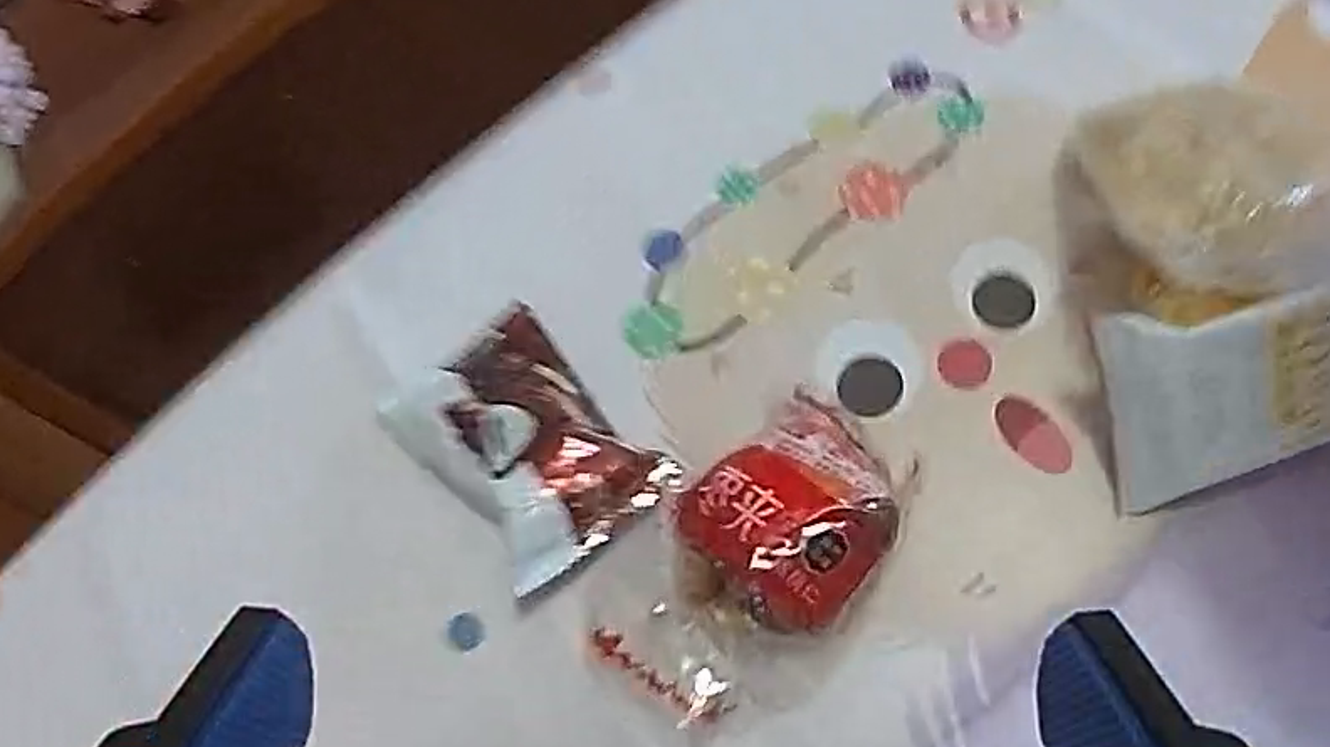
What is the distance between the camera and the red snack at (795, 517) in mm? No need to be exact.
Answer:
229 mm.
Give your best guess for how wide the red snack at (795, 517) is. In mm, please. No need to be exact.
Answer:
48 mm.
